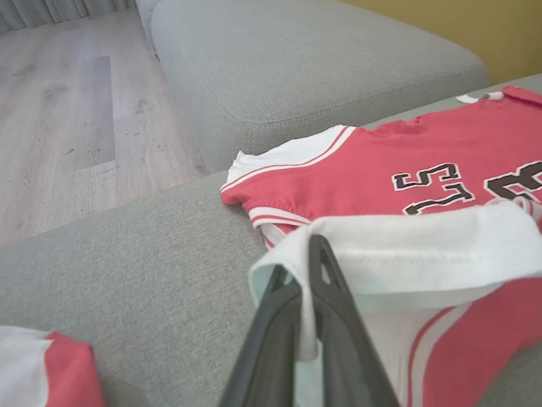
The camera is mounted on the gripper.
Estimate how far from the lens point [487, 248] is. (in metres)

0.113 m.

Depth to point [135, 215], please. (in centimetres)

29.1 cm.

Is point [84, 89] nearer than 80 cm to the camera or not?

Nope.

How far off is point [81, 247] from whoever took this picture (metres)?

0.270 m.

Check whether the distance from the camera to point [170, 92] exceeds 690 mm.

Yep.

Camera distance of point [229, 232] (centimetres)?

24.6 cm.

